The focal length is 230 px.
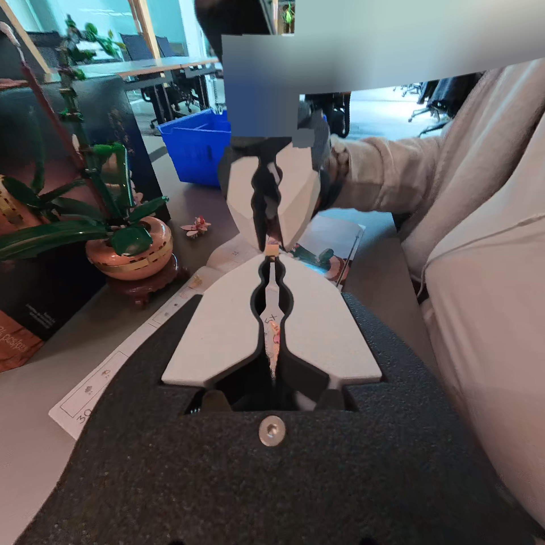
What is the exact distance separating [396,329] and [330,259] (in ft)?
0.399

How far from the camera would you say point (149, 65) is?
7.445ft

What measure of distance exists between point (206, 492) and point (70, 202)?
0.952ft

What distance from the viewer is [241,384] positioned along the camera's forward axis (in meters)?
0.071

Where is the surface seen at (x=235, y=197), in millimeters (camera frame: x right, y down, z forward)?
(-27, -53, 162)

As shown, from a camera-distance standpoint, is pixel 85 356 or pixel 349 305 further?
pixel 85 356

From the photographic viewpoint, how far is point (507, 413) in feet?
0.424

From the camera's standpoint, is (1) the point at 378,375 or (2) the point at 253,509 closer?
(2) the point at 253,509

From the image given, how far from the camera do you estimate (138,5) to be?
3.046 m

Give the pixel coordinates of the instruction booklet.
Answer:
(121, 360)

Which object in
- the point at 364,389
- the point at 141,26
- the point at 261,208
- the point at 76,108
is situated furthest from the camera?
the point at 141,26

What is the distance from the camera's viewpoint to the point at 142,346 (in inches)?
2.91

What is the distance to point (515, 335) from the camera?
13.5 centimetres

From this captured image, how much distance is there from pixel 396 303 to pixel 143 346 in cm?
26.5

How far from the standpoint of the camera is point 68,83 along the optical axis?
0.175 m

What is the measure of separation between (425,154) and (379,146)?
0.187 feet

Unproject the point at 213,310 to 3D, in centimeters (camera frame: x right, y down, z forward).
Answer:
(-2.3, 1.5, 8.8)

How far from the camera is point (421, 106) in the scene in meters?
3.756
